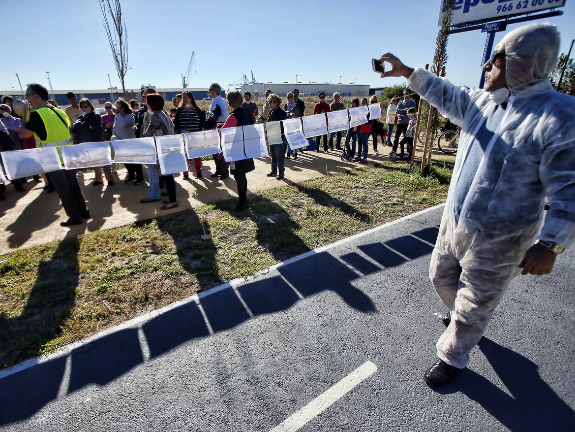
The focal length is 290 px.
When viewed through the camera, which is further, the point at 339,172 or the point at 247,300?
the point at 339,172

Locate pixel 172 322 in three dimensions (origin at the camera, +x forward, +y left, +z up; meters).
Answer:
(2.77, 1.10, -1.02)

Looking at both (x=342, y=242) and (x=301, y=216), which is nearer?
(x=342, y=242)

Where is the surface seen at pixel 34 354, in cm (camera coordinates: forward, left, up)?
(243, 212, -116)

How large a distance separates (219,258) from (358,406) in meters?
2.45

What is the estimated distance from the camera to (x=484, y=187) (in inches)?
68.8

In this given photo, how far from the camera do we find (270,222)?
16.1 feet

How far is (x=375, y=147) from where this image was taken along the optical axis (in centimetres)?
1064

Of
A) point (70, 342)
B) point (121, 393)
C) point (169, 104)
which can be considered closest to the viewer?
point (121, 393)

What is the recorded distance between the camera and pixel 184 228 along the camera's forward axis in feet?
15.3

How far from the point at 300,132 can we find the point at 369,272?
4629mm

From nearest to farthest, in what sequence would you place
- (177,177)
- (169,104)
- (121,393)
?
1. (121,393)
2. (177,177)
3. (169,104)

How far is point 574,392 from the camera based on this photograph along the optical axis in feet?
6.71

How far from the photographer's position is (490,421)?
1.88 m

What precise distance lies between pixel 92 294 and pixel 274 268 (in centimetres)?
203

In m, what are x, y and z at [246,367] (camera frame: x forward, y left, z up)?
(2.29, 0.32, -1.19)

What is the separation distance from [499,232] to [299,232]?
120 inches

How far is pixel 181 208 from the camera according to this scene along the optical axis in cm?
551

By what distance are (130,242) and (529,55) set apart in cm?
468

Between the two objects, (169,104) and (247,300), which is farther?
(169,104)

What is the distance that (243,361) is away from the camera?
234 cm

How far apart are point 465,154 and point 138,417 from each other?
281 cm

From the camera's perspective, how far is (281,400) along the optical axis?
6.65ft
